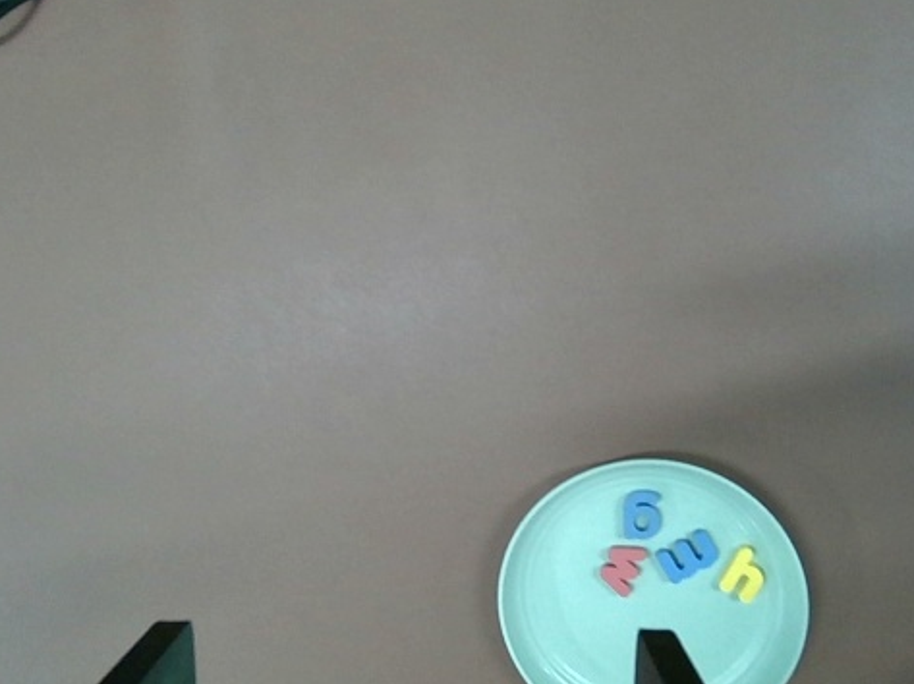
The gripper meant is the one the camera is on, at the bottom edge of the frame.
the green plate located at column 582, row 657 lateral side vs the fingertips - Right.
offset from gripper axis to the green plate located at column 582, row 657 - Right 0.093 meters, down 0.163 meters.
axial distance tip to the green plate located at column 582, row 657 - 0.350 meters.
